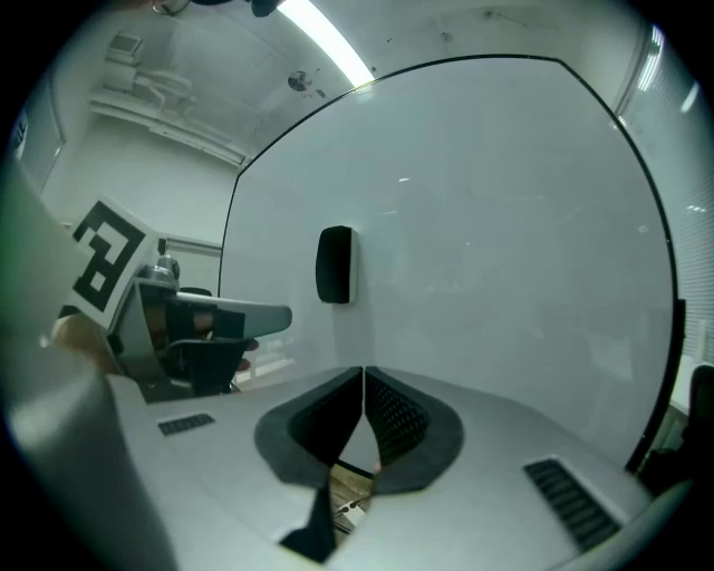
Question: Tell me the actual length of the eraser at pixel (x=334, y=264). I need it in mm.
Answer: About 103 millimeters.

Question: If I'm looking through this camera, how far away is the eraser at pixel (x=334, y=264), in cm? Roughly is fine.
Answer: About 22 centimeters.

